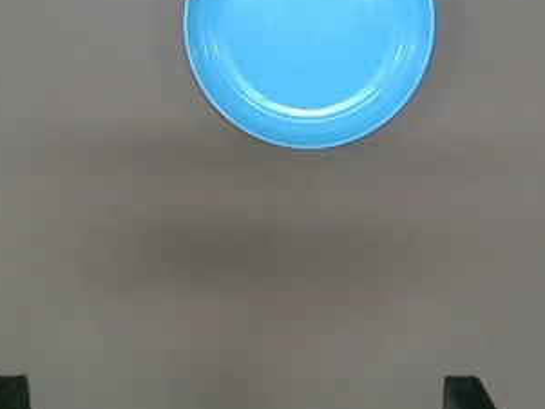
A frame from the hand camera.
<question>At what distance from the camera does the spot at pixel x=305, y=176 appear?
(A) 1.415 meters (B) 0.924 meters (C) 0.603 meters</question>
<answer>C</answer>
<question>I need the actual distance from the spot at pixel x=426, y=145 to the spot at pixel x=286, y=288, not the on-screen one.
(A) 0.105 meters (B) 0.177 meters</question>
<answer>B</answer>
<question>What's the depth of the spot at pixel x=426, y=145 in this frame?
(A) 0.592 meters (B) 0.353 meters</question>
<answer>A</answer>
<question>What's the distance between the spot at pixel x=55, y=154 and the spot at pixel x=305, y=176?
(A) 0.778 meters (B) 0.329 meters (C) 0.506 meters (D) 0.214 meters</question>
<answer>D</answer>
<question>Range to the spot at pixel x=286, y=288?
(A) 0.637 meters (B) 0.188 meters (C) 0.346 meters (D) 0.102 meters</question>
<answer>A</answer>
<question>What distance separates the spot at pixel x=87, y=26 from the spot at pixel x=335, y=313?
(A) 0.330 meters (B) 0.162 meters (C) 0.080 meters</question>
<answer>A</answer>
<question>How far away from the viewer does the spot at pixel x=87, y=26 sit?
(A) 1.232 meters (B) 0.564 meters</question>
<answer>B</answer>
